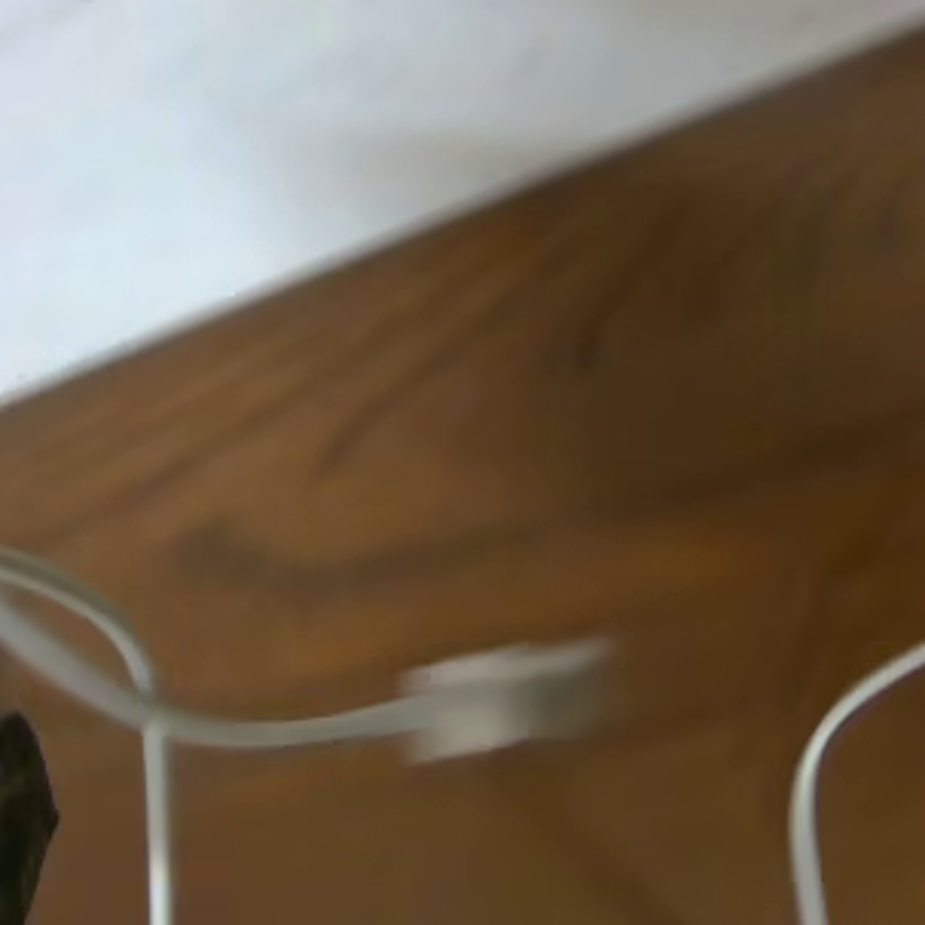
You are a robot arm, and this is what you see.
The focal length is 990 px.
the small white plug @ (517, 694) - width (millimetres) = 23
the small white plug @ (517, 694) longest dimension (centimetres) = 4.2
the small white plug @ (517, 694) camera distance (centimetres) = 24.3
